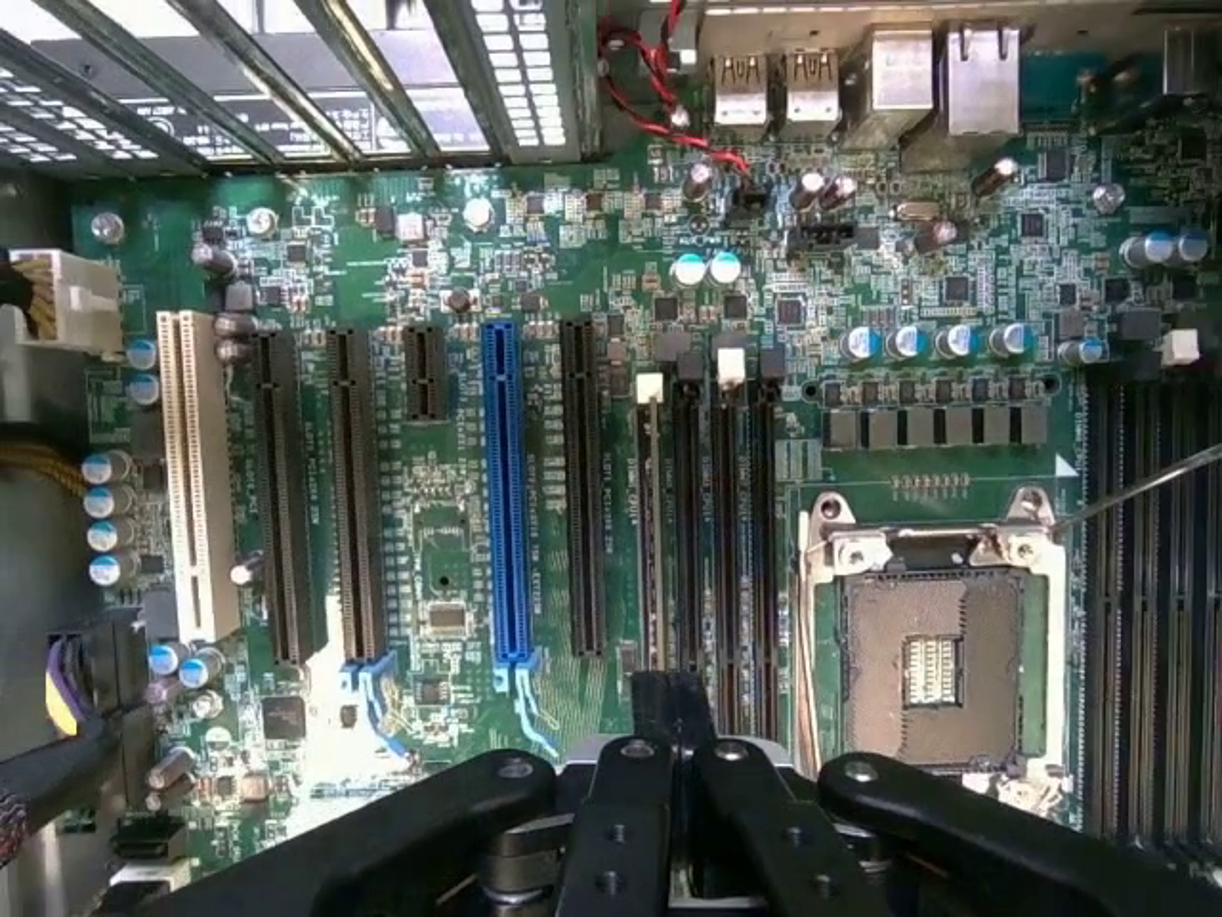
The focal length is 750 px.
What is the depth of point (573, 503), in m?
0.20
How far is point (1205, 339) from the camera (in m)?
0.20
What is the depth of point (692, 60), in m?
0.17
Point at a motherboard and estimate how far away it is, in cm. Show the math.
Position in the image: (489, 444)
Edges: (118, 493), (1083, 438)
Span in the image = sqrt((1083 - 118)^2 + (493 - 438)^2) = 967 px
Physical span: about 26.7 cm
Distance from the camera = focal length * physical span / span in the image = 750 * 26.7 / 967 = 20.7 cm
